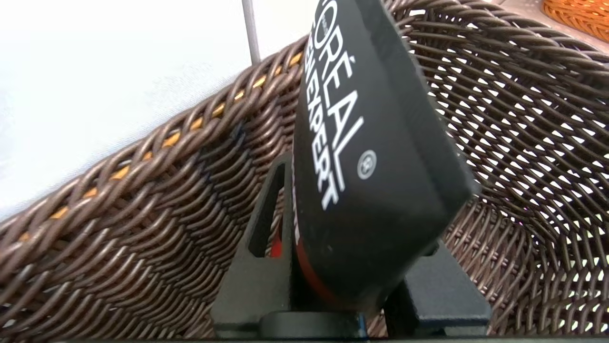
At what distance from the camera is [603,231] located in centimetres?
15.7

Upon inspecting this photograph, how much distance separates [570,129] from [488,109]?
3.8 centimetres

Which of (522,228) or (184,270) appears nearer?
(184,270)

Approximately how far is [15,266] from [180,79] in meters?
0.071

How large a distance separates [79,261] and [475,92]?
201 millimetres

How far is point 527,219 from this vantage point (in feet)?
0.614

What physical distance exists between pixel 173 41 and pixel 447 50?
5.71 inches

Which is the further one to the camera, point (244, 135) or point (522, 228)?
point (522, 228)

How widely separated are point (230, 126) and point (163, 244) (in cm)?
5.2

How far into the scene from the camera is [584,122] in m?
0.146

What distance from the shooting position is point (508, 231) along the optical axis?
0.622 feet

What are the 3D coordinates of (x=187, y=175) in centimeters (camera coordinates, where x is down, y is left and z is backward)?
(0.1, 4.2, -11.1)

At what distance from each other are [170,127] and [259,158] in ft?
0.135

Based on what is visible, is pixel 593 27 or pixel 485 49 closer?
pixel 485 49

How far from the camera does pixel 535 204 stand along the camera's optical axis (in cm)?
18.0

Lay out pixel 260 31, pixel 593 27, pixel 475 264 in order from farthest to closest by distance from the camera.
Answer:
pixel 593 27
pixel 475 264
pixel 260 31

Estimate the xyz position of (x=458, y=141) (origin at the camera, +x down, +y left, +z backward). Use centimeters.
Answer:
(-2.1, -10.0, -19.7)

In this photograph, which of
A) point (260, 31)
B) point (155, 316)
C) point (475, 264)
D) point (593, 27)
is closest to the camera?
point (260, 31)

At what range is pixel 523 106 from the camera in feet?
0.525

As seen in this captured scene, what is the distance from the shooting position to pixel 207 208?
123 millimetres

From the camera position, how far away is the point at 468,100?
0.180 m

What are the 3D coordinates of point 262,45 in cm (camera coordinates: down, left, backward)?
(-5.1, 1.6, -12.3)

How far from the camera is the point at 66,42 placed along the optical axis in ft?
0.242
